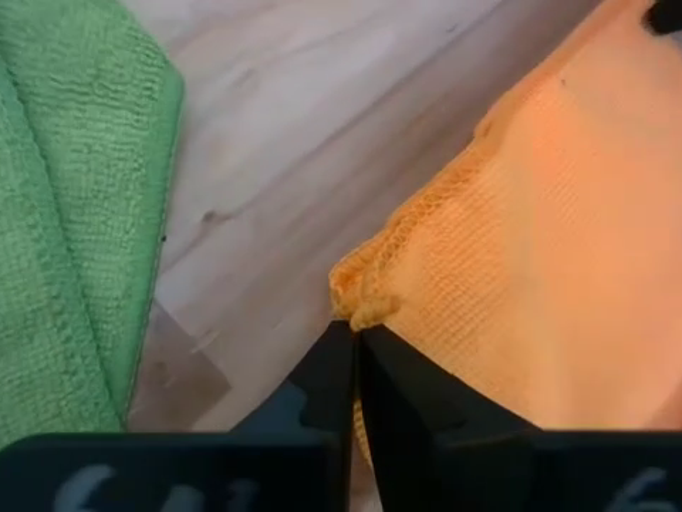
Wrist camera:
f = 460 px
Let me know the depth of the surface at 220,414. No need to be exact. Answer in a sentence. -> It's 4 inches away.
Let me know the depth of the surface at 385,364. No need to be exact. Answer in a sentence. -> It's 3 inches away.
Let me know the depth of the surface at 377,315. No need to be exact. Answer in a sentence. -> It's 4 inches away.
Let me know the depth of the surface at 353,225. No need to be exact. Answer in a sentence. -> It's 5 inches away.
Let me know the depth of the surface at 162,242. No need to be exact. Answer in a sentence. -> It's 4 inches away.
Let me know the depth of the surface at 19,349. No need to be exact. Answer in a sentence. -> It's 4 inches away.
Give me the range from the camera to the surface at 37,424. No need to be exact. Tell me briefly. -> Maybe 3 inches.
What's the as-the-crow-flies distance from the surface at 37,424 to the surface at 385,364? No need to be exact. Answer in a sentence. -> The distance is about 3 inches.
